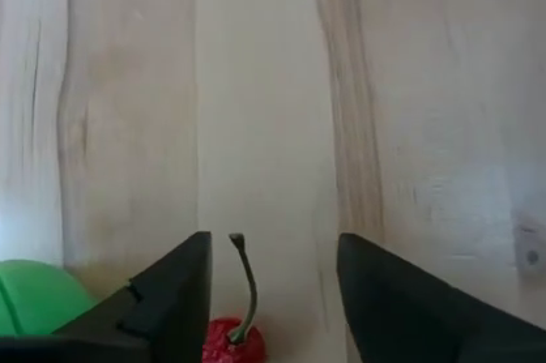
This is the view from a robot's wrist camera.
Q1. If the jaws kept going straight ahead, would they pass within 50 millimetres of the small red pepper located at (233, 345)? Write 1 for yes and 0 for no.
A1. 1

